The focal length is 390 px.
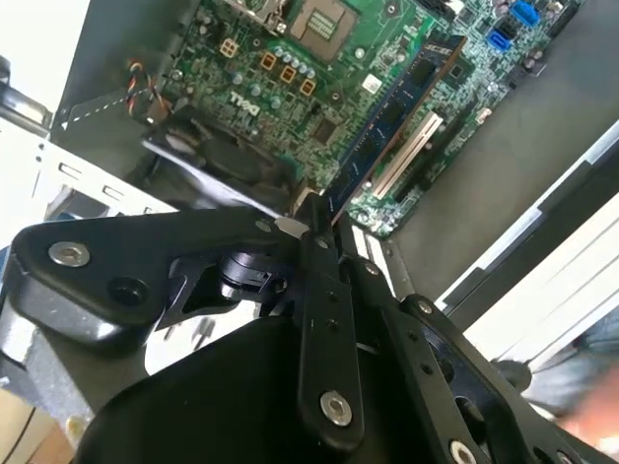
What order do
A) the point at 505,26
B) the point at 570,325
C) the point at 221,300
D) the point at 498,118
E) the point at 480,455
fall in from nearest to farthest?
1. the point at 480,455
2. the point at 221,300
3. the point at 505,26
4. the point at 498,118
5. the point at 570,325

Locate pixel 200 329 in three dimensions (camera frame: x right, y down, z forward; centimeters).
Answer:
(-12.4, 11.1, 44.3)

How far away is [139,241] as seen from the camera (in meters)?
0.08

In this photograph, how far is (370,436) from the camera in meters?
0.07

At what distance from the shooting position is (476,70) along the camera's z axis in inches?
12.44

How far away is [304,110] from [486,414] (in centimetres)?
28.6

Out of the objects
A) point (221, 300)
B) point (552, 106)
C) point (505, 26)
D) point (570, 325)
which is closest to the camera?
point (221, 300)

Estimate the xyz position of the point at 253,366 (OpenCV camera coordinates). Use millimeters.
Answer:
(-10, 25, 73)

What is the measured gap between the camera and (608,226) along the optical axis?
40.0 centimetres

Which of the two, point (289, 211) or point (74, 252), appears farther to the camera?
point (289, 211)

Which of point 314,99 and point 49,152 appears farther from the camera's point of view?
point 314,99

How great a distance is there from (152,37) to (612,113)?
0.969 ft

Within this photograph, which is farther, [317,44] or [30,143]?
[317,44]

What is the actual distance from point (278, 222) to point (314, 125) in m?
0.23

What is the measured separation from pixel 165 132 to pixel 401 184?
219 millimetres

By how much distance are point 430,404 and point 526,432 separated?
1.08 inches

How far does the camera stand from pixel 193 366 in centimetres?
6.7

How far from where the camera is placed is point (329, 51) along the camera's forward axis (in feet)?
1.01

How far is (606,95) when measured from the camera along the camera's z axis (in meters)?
0.23

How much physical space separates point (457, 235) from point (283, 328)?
244 millimetres

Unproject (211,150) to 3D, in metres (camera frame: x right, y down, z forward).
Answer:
(-0.061, -0.051, 0.243)

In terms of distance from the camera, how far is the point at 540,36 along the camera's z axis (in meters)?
0.30

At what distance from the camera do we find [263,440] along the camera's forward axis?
0.200 feet
